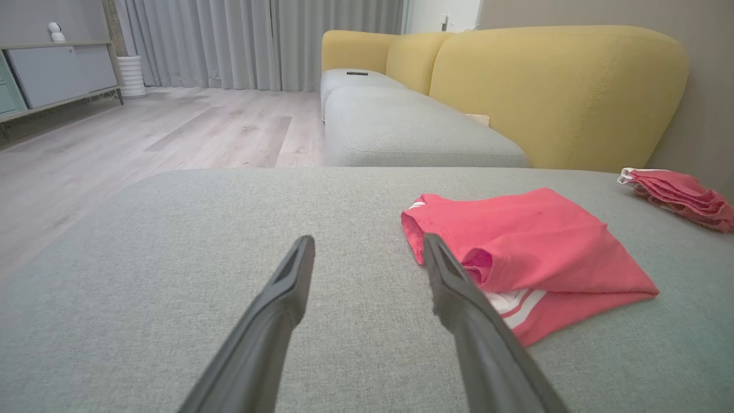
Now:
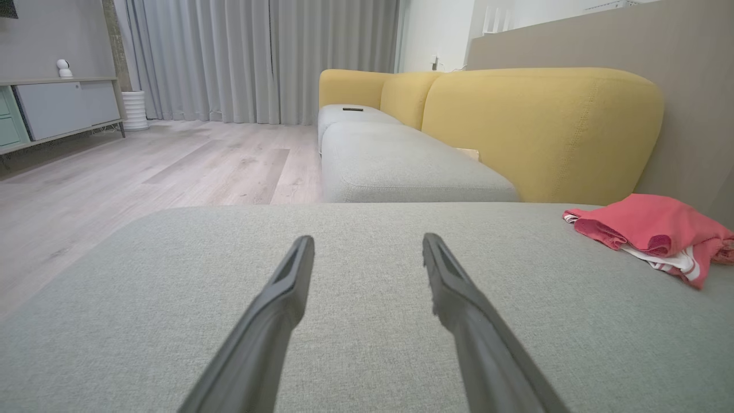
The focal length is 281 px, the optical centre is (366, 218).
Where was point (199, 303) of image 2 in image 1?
[201, 261]
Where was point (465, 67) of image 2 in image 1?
[478, 27]
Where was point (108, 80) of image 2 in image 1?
[103, 43]
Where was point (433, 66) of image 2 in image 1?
[443, 27]
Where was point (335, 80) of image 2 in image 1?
[338, 42]
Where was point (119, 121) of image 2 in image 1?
[116, 88]
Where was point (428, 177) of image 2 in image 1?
[435, 142]
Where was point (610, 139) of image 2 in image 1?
[630, 102]
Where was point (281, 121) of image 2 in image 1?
[282, 88]
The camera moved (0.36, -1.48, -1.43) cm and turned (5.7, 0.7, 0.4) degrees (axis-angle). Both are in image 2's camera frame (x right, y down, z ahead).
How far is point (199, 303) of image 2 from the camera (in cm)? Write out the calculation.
Match in image 1: (201, 261)
Lens distortion: small
With the camera's turn undone = (201, 261) rotated by (-5.7, -0.7, -0.4) degrees = (193, 292)
Disparity in y = 292 - 303 = -11 px
Pixels from centre = 292 - 218 = 74 px
Depth = (focal length × move down - pixels from centre × move ahead) / disparity = (281 × (-1.48) - 74 × (-1.43)) / (-11) = (-415.88 - (-105.82)) / (-11) = -310.06 / (-11) = 28.2 cm
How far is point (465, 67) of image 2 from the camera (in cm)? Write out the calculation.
Match in image 1: (478, 27)
Lens distortion: small
With the camera's turn undone = (478, 27) rotated by (-5.7, -0.7, -0.4) degrees = (466, 65)
Disparity in y = 65 - 67 = -2 px, too small to triangulate
Depth ≈ 186.3 cm
